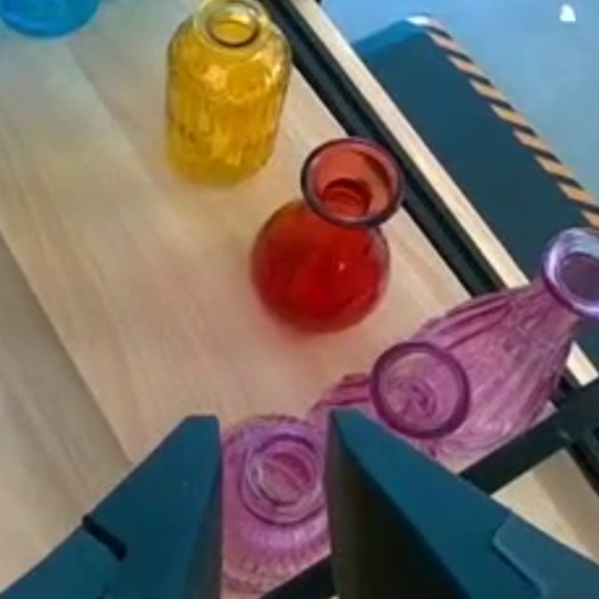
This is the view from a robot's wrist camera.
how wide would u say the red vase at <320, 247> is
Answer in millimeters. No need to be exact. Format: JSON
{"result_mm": 58}
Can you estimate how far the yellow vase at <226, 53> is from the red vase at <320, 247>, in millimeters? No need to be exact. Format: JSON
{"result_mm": 100}
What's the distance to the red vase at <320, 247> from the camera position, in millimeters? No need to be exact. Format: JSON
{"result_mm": 382}
